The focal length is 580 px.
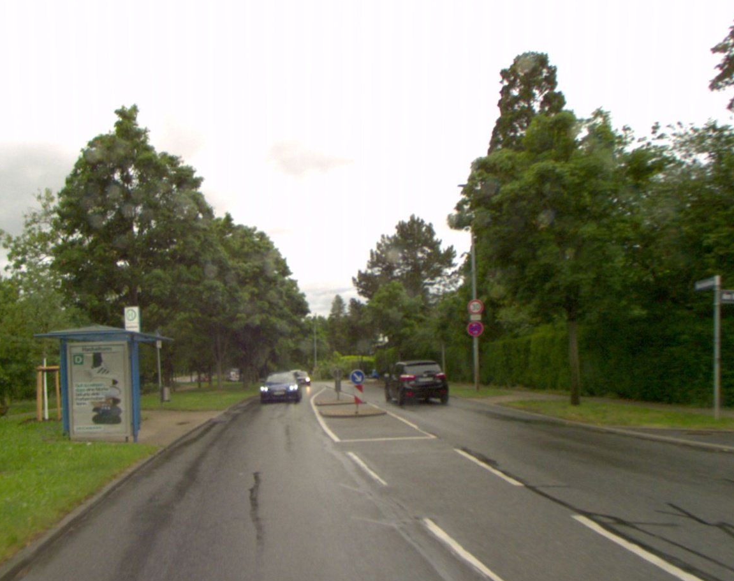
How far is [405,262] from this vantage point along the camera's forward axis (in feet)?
154

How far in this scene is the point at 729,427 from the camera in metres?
12.7

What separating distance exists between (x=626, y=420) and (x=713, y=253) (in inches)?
192

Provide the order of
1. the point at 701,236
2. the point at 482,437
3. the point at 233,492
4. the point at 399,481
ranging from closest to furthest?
1. the point at 233,492
2. the point at 399,481
3. the point at 482,437
4. the point at 701,236

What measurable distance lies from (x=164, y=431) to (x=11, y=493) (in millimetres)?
8180

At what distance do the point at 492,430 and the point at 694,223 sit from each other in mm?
9640

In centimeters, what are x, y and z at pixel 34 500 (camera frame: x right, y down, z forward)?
(-404, 251, 615)

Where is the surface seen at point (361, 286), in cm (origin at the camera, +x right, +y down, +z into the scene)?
(-99, -13, 4895)

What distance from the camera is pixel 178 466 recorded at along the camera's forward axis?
9.59 m

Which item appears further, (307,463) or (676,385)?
(676,385)

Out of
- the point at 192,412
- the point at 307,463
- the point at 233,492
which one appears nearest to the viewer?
the point at 233,492

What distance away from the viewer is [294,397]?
27.6m

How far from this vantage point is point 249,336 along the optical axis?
4685 centimetres

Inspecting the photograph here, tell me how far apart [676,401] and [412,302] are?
75.6 ft

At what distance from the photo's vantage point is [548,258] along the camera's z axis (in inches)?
617

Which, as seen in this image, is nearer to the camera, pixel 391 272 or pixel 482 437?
pixel 482 437

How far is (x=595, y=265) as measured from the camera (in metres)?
15.3

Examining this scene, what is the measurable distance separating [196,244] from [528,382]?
15.1 m

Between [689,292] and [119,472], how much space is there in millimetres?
17812

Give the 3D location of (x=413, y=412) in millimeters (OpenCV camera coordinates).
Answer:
(1345, 4053, 19508)

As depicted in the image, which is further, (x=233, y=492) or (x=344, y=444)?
(x=344, y=444)

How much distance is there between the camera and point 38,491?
6.55 m

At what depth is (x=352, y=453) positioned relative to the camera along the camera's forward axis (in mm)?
10595
